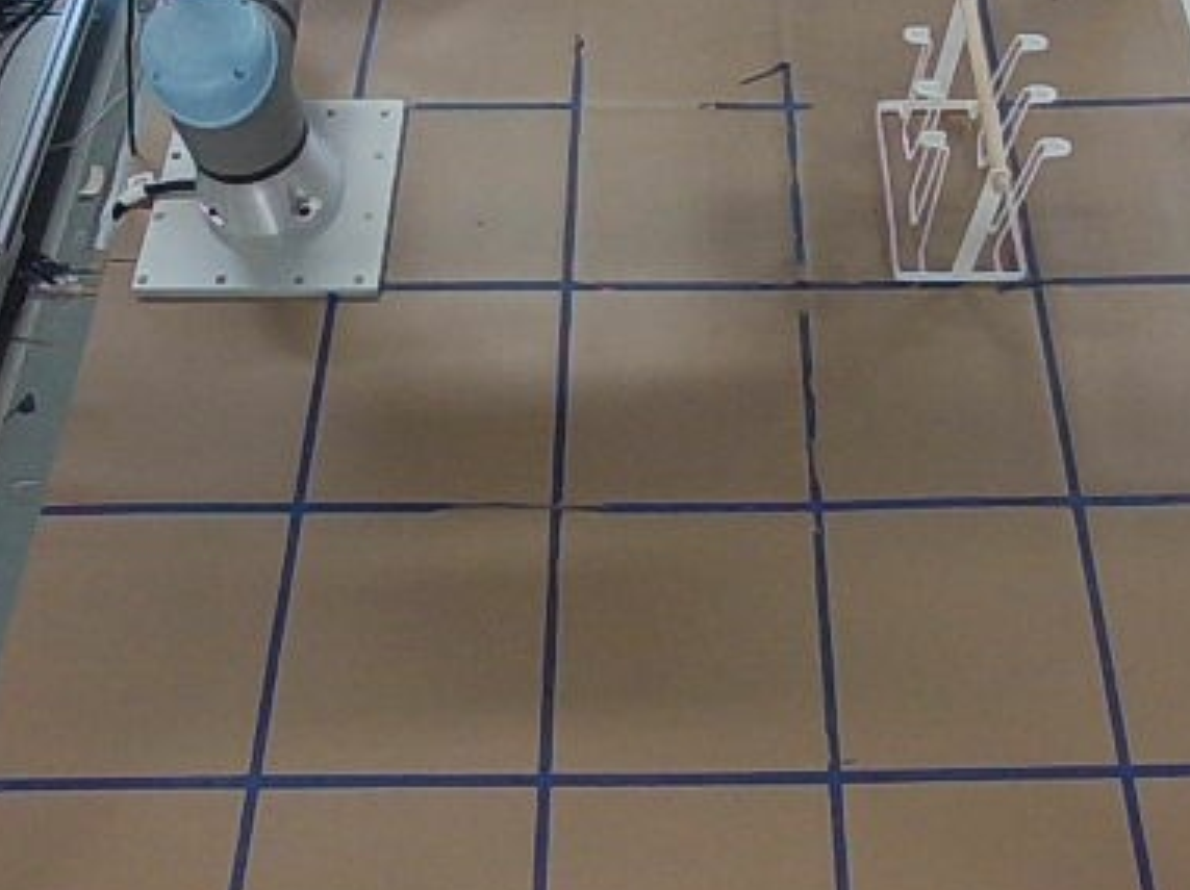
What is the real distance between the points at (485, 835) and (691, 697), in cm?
19.8
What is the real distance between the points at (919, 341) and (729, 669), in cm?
37.8
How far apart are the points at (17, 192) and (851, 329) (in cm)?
166.5
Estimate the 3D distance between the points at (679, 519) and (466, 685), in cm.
23.4
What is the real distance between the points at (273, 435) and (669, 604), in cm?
41.2
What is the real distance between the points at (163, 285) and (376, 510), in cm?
34.7
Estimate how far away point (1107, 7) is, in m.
1.36
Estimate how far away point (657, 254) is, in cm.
119.7
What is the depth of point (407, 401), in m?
1.12
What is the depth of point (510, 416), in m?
1.11
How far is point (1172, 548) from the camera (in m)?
1.03
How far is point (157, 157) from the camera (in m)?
1.25
